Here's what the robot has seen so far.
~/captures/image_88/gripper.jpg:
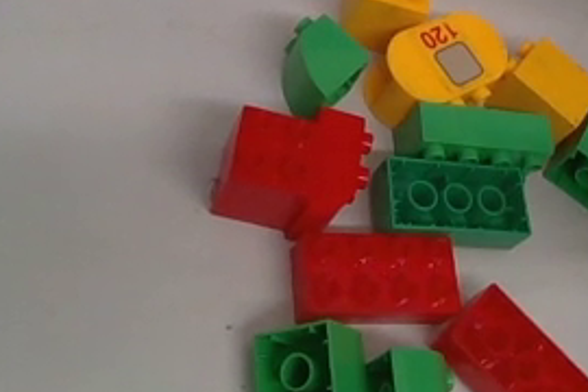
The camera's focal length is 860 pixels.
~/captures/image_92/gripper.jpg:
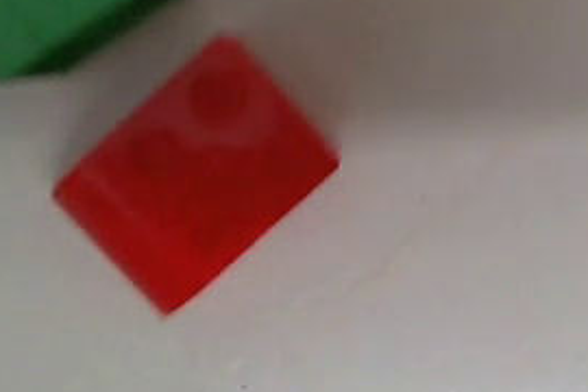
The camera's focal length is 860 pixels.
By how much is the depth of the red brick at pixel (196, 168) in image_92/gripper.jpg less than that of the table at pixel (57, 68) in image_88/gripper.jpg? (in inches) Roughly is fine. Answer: 8
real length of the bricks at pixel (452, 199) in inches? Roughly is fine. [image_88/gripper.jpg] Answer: 3
